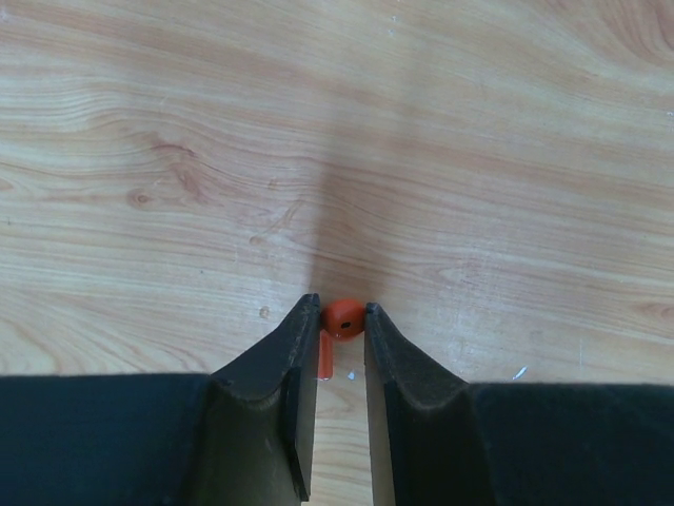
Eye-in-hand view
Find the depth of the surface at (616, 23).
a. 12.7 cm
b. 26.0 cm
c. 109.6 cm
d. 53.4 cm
a. 12.7 cm

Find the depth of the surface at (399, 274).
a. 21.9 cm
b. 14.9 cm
b. 14.9 cm

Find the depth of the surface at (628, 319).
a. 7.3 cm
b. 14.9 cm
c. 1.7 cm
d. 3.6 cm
b. 14.9 cm

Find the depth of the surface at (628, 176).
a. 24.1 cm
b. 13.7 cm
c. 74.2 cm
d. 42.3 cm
b. 13.7 cm

